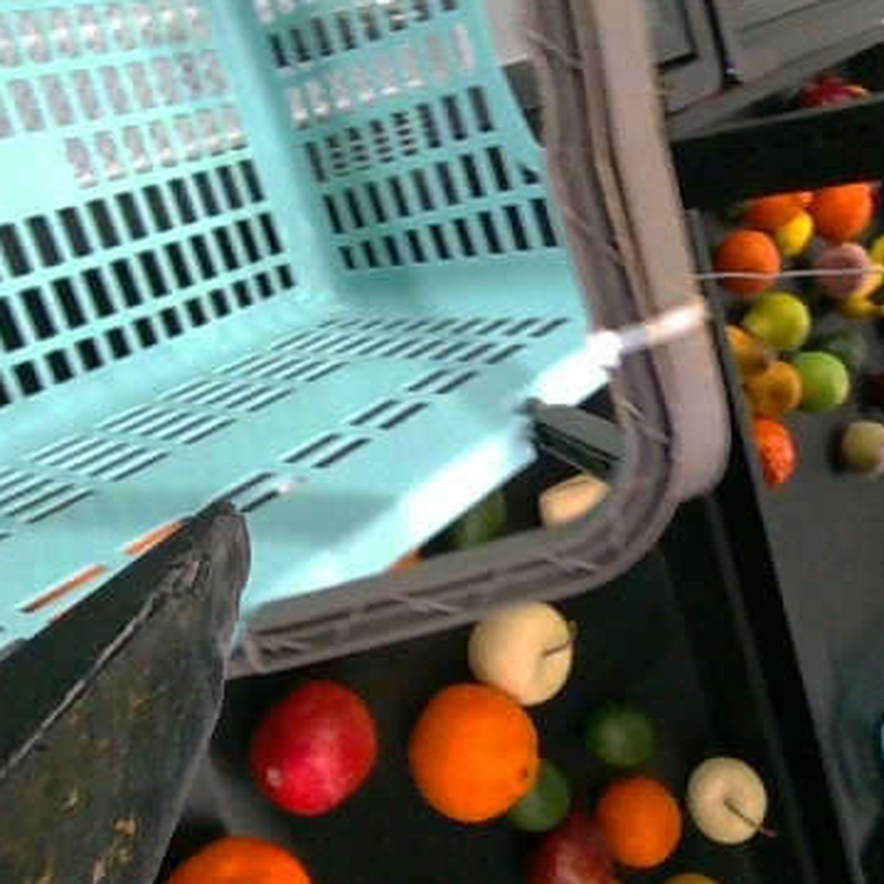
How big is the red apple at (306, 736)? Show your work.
Actual size ≈ 7.5 cm
Edge pixels: (279, 702), (350, 793)
Size in pixels = √((350 - 279)² + (793 - 702)²) = 115 px
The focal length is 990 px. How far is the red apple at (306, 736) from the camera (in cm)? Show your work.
Depth = focal length · actual size / size in pixels = 990 · 7.5 / 115 = 64.6 cm
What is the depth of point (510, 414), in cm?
32.5
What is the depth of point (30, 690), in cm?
7.1
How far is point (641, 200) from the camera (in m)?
0.200
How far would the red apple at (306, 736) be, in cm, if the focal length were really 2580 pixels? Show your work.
Depth = focal length · actual size / size in pixels = 2580 · 7.5 / 115 = 168.3 cm
